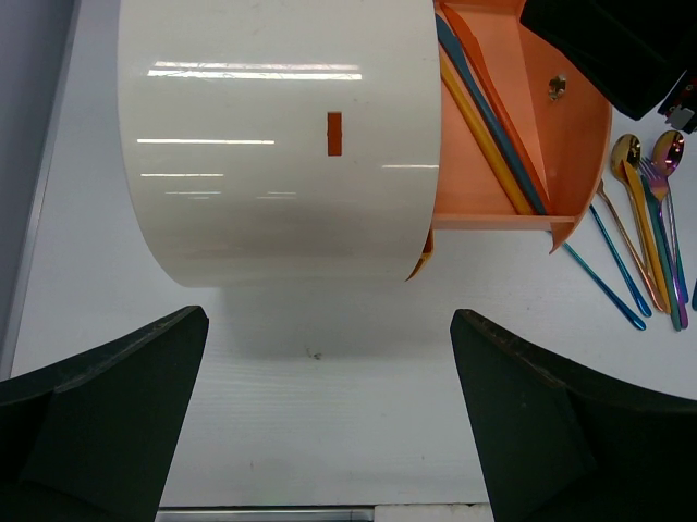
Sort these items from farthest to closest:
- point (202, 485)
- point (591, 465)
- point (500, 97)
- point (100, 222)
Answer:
point (100, 222) > point (202, 485) > point (500, 97) > point (591, 465)

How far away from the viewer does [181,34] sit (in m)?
0.202

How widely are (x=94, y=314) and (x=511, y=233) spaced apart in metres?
0.443

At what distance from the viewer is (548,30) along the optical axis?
0.193 meters

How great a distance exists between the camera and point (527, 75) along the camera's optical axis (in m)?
0.307

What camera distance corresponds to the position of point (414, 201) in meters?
0.227

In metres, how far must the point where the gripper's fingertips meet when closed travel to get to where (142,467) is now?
0.071

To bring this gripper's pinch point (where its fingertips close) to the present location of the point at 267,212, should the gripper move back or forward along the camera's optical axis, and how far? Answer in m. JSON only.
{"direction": "forward", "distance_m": 0.075}

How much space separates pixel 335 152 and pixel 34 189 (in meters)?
0.396

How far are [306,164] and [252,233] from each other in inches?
1.92

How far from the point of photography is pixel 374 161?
21.6 centimetres

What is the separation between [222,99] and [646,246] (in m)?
0.501

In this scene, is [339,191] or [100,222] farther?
[100,222]

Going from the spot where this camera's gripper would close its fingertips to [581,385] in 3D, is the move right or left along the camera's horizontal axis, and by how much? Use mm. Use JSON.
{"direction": "right", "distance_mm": 50}

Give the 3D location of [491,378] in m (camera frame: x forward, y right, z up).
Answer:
(0.113, 0.039, -0.030)

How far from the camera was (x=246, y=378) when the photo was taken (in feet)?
1.357

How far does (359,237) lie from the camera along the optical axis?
0.240 metres

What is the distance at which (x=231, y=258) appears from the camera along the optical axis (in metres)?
0.245

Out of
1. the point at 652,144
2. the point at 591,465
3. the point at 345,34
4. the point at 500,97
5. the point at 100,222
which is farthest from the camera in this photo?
the point at 652,144

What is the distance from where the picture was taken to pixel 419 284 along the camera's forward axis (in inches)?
17.78

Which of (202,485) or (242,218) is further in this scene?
(202,485)

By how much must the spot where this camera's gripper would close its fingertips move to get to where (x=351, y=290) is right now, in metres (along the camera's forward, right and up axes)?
(0.293, 0.013, -0.007)

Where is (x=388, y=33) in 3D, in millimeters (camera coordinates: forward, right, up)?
(213, 22, 118)

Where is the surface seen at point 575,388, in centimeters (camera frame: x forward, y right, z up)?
(7.8, 4.3, -2.2)

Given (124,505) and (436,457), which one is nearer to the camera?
(124,505)

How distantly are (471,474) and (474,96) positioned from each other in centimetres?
34.7

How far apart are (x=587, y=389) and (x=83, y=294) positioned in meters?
0.453
